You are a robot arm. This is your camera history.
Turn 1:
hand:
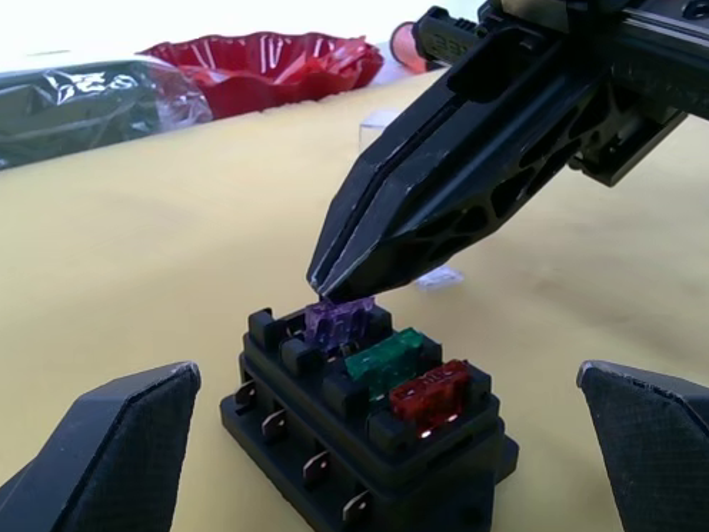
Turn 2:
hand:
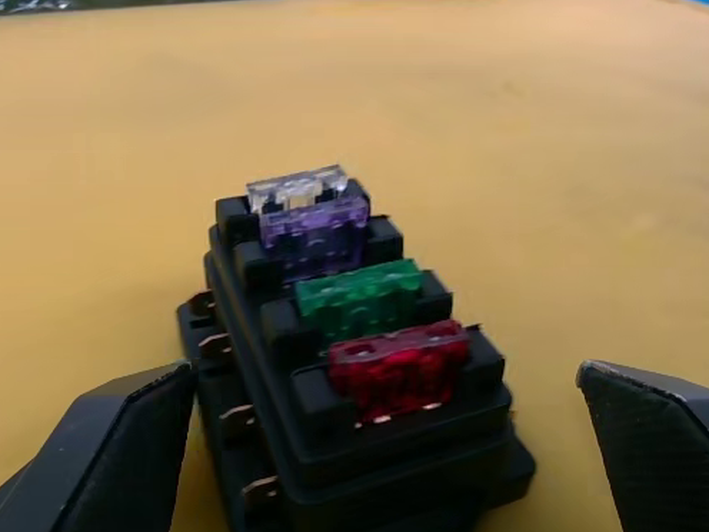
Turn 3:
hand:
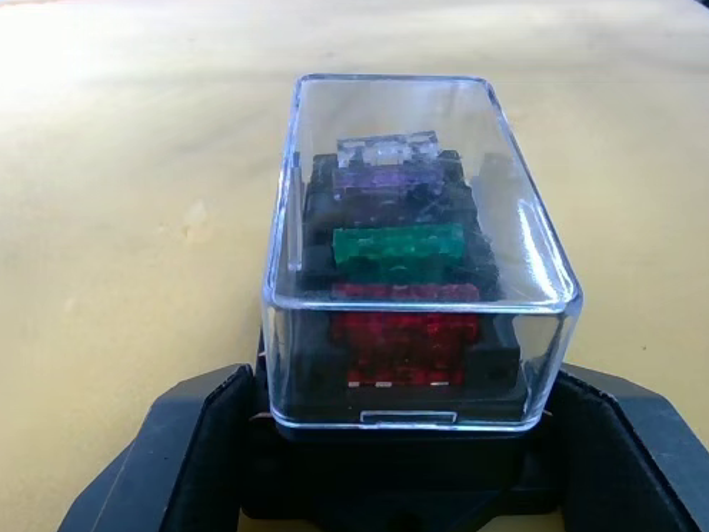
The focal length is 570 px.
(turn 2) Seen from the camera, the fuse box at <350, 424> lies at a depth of 85 mm.
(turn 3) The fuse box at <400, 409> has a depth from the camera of 79 mm.
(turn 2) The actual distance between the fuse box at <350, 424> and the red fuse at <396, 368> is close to 11 mm.
